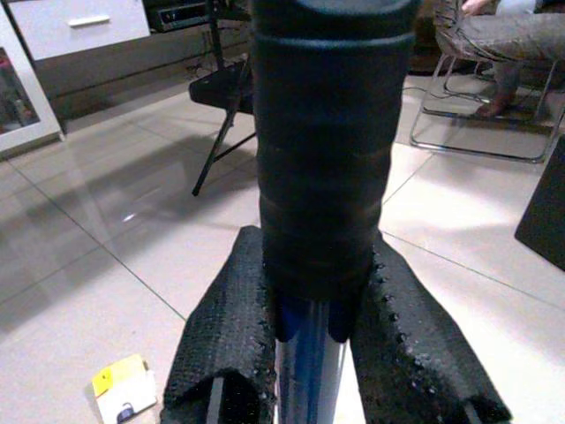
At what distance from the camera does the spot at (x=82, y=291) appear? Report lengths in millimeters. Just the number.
864
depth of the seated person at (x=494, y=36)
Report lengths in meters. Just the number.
1.108
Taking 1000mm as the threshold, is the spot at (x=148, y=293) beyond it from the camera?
No.
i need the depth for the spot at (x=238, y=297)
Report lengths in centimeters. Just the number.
6.4
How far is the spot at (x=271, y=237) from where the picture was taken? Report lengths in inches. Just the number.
2.6
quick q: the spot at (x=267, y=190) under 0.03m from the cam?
No.
